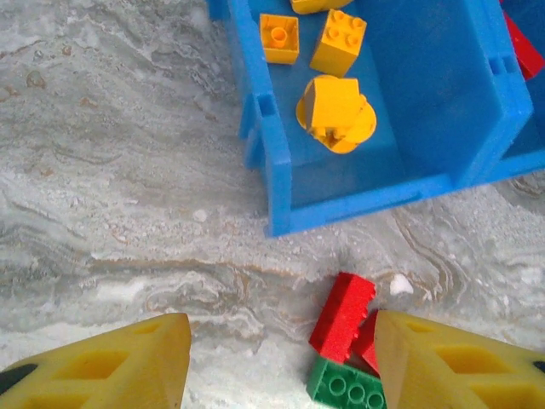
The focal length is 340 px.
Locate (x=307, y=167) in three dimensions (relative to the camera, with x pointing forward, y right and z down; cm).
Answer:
(28.6, 2.7, -3.2)

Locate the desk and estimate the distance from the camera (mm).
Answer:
(111, 214), 257 mm

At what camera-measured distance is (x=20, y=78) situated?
25.9cm

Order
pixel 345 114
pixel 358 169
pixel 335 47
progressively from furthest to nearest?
pixel 358 169
pixel 335 47
pixel 345 114

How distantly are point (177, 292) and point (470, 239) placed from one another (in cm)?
26.1

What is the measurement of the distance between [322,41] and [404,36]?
0.065 metres

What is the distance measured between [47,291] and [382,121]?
1.003ft

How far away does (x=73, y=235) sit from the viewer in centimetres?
25.1

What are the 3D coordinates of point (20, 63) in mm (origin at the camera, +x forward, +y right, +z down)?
(261, -202, -112)

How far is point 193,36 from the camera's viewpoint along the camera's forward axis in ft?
0.942

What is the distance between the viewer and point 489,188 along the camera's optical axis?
1.031ft

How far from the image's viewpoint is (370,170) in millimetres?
294

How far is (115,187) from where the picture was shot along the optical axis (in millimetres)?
260

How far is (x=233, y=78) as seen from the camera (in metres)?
0.287

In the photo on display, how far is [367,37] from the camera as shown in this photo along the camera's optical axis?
0.309 m

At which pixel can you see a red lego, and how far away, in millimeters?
[342,316], 244 millimeters

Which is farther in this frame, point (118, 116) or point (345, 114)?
point (118, 116)

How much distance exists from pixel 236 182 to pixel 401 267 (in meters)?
0.160

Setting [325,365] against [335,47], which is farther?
[335,47]
